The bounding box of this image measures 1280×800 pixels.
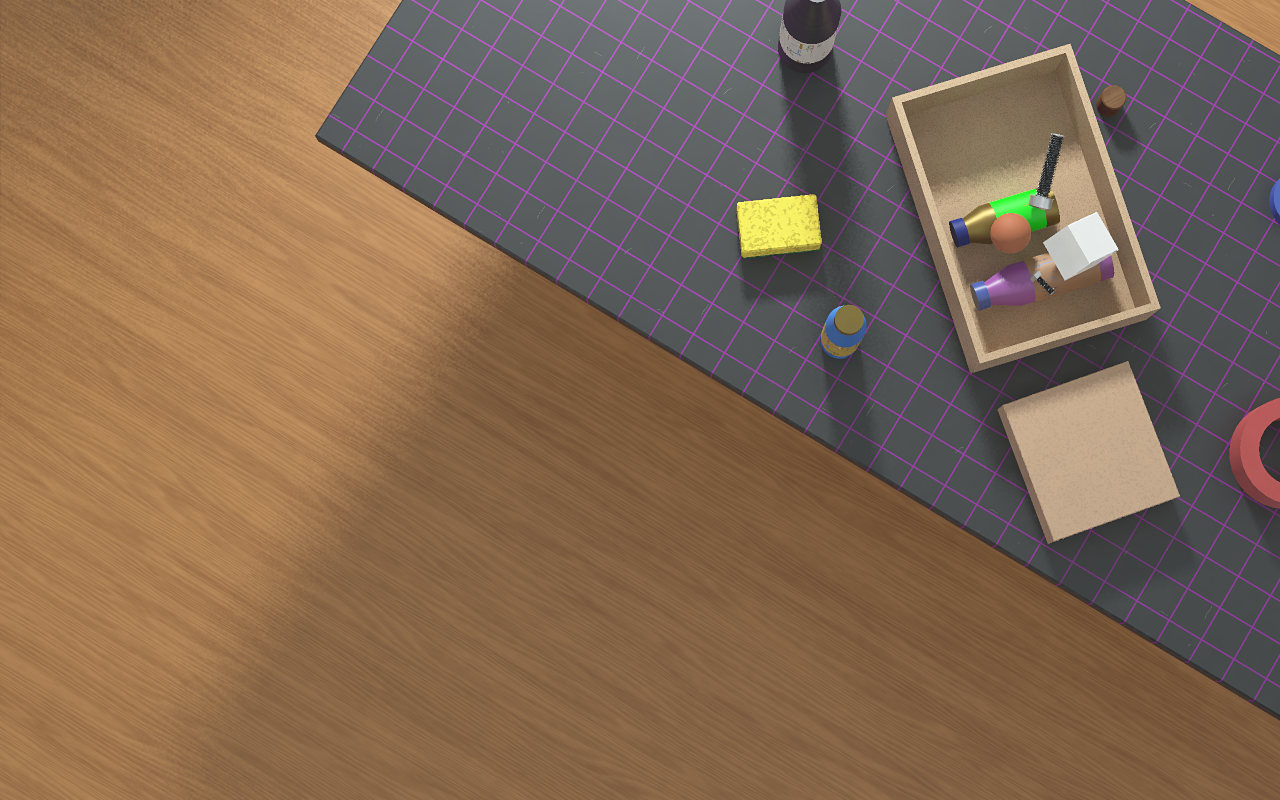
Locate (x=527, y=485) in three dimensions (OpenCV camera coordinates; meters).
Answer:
(-0.151, 0.115, 3.138)

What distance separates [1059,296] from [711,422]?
2.367ft

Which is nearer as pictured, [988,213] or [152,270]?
[988,213]

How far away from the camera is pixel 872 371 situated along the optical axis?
8.307 feet

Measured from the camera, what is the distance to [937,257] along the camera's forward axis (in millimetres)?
2516

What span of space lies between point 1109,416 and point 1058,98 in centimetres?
36.0

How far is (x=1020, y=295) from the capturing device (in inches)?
98.29

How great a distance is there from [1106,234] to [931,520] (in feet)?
2.48

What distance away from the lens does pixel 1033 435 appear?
97.62 inches

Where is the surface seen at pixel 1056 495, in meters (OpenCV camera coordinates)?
(0.440, 0.101, 2.471)

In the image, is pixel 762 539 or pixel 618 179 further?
pixel 762 539

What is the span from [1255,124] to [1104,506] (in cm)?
46.3

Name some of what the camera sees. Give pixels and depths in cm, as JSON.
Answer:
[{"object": "bottle", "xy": [843, 331], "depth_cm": 240.2}, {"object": "bolt", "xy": [1047, 175], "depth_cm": 248.1}]

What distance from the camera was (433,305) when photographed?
10.404 feet

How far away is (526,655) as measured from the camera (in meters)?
3.11

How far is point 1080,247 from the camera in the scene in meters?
2.44

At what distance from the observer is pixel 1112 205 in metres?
2.50
